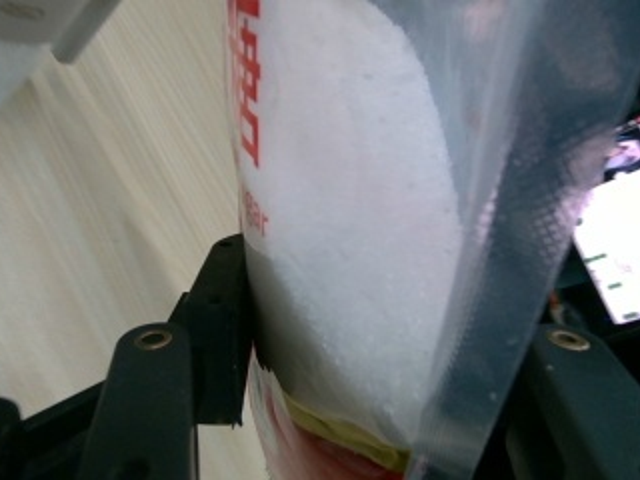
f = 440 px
is point x=107, y=447 behind point x=637, y=271 depth-wise
no
From the camera, how far is point x=109, y=213, in centimeters? Reply in plain English.
In this image, the depth of point x=109, y=213 is roughly 25 centimetres.
How far is point x=15, y=43 from where the picture was taken, in centimeters? Reply in plain English.
The camera is separated from point x=15, y=43 by 16 centimetres.
distance camera point x=223, y=415
(Unit: centimeters) Reply in plain English.
The picture puts point x=223, y=415 at a depth of 7 centimetres.
